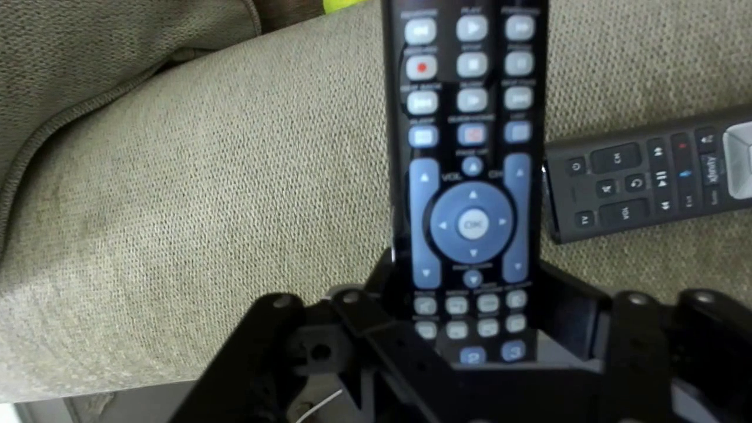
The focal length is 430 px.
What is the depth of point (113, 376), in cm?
34.6
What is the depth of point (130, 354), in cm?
32.3
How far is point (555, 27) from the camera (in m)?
0.230
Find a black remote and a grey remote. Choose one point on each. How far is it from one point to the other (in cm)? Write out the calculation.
Black remote: pixel (473, 224), depth: about 14.4 cm
Grey remote: pixel (634, 177), depth: about 19.8 cm
Gap in the image plane: about 8.8 cm
Depth gap = 19.8 - 14.4 = 5.4 cm
Distance = sqrt(gap in the image plane^2 + depth gap^2) = sqrt(8.8^2 + 5.4^2) = 10.3 cm
